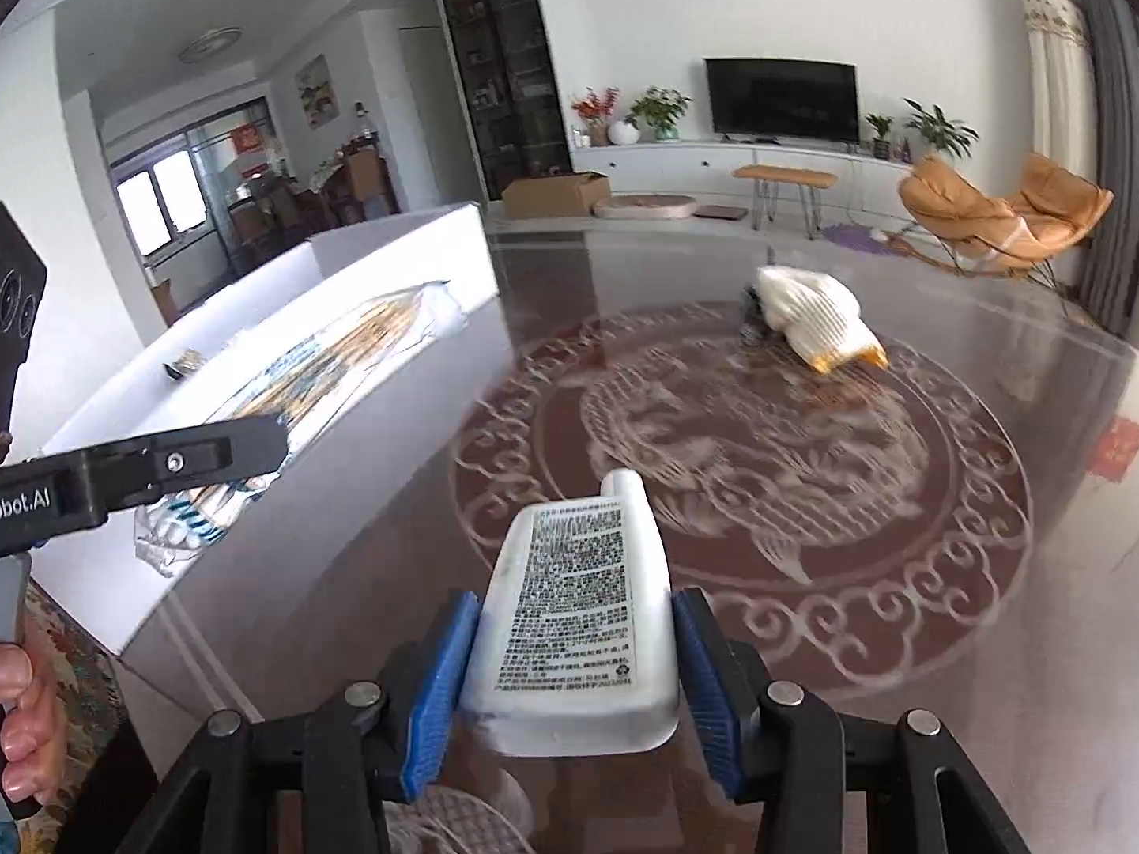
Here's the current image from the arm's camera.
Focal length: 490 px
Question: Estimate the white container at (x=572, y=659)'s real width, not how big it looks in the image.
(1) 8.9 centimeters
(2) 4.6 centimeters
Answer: 2

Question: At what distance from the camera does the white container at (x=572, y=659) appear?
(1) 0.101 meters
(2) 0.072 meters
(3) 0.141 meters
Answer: 1

